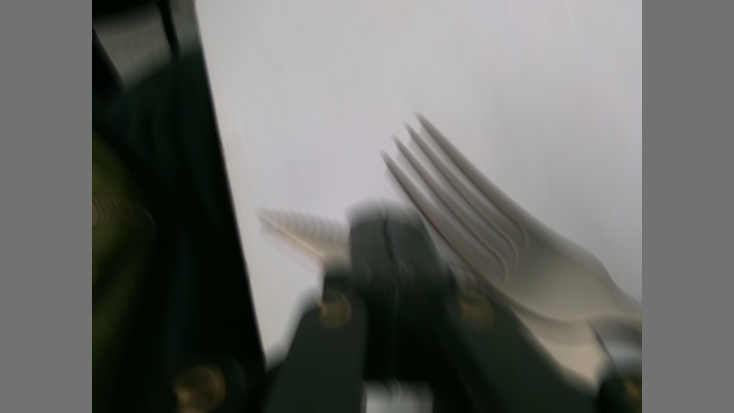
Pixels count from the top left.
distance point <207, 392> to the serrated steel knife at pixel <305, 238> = 7.4 centimeters
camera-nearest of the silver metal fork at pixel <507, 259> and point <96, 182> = The silver metal fork at pixel <507, 259>
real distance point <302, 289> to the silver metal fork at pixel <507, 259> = 5.6 centimeters
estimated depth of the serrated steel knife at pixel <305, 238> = 12.4 centimeters
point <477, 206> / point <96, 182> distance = 16.7 centimeters
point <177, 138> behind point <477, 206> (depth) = 12.8 centimeters
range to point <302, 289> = 11.7 centimeters
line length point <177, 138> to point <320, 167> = 15.1 centimeters
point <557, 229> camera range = 11.1 centimeters
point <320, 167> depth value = 13.7 centimeters
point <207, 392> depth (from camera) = 5.2 centimeters
